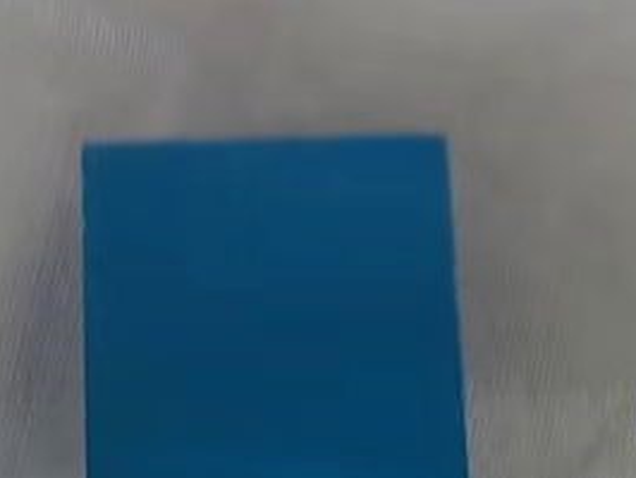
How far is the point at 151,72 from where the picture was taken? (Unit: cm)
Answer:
I'd estimate 14.7 cm.
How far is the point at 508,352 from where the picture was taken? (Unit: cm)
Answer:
I'd estimate 14.6 cm.
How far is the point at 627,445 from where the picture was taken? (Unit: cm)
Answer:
I'd estimate 14.6 cm.
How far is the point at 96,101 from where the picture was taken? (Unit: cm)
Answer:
I'd estimate 14.5 cm.
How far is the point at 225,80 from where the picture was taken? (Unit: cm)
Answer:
I'd estimate 14.8 cm.
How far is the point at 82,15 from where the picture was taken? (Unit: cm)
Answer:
I'd estimate 14.7 cm.
